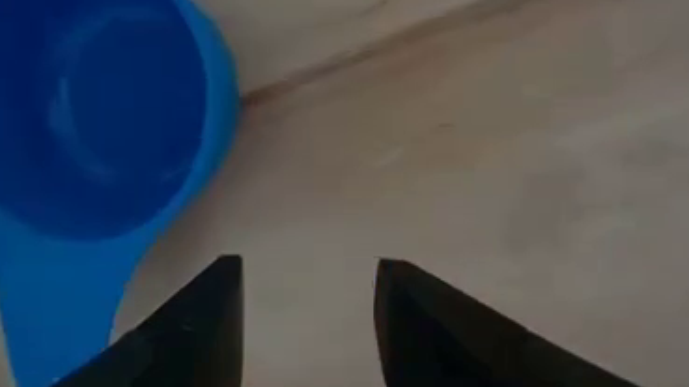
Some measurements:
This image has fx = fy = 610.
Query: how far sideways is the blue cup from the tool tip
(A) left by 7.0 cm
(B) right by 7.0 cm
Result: A
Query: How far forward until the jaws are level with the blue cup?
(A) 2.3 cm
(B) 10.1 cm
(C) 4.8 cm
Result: B
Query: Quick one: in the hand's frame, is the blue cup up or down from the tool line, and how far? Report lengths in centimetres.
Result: up by 1.8 cm
